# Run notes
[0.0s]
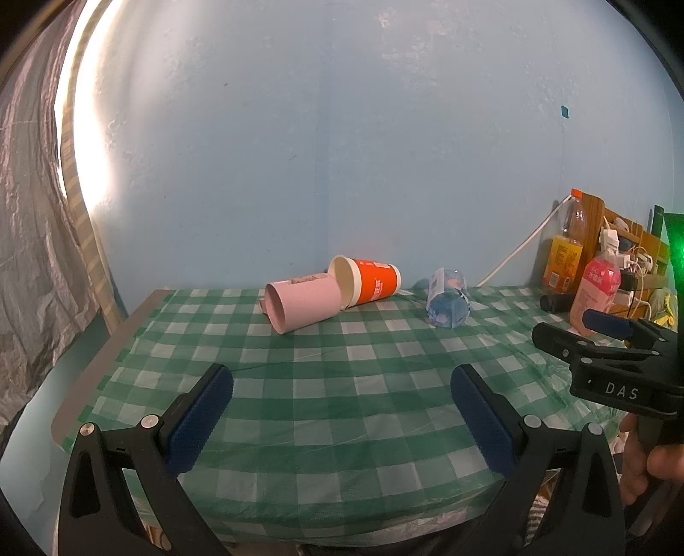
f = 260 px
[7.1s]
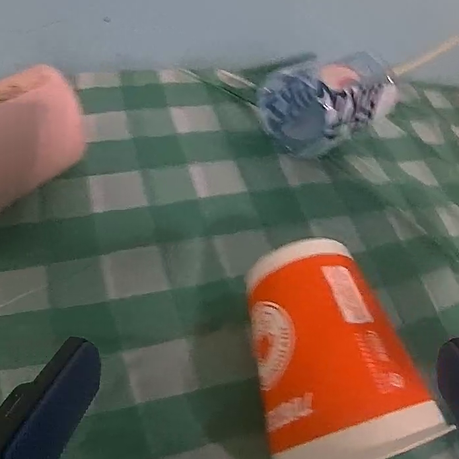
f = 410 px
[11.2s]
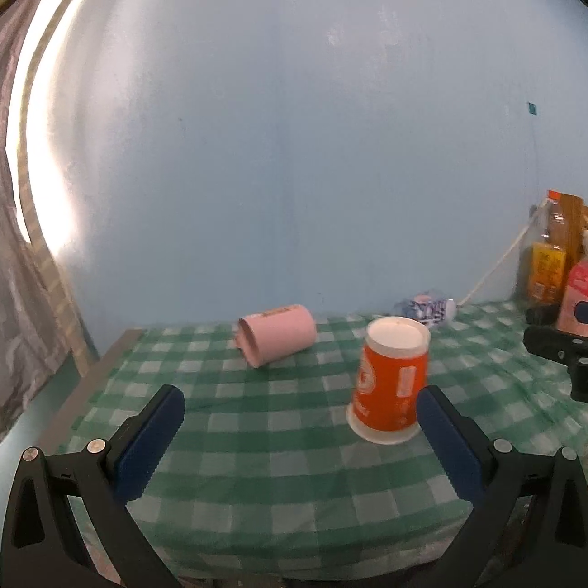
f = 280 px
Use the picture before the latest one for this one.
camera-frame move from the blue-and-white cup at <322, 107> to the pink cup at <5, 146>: 0.173 m left, 0.038 m down and 0.086 m back
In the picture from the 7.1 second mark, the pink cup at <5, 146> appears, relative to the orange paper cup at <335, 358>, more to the left.
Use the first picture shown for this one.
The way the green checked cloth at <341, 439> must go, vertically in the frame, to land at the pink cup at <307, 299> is up.
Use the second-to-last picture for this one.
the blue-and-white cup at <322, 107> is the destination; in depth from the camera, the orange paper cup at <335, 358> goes farther
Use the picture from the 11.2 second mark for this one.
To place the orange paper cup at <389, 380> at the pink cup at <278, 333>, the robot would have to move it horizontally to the left in the image.
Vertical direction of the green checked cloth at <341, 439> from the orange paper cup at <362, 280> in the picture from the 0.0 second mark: down
